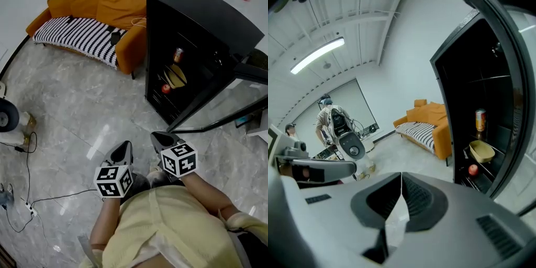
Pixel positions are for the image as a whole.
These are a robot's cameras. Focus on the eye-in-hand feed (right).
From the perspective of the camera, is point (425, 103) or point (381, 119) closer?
point (425, 103)

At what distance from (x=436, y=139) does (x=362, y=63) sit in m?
3.535

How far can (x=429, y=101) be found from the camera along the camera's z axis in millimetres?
1442

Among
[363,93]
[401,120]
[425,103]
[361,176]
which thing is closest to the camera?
[361,176]

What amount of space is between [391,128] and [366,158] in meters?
1.826

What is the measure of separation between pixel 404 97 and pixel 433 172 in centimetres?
202.5

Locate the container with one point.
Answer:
(481, 151)

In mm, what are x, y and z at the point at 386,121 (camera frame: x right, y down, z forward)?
(-584, -487, 2940)

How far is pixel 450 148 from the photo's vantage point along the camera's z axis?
0.819 m

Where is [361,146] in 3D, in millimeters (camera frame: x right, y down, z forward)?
(-637, 197, 1171)

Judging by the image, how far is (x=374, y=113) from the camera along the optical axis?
279.4cm

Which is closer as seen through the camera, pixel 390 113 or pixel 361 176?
pixel 361 176

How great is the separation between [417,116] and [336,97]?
301.3 cm

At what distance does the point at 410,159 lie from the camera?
4.293 feet

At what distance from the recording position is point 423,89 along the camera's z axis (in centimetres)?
142.1

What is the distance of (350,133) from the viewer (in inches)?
42.13

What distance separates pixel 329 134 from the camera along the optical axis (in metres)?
0.937

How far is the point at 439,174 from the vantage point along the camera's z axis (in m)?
0.856
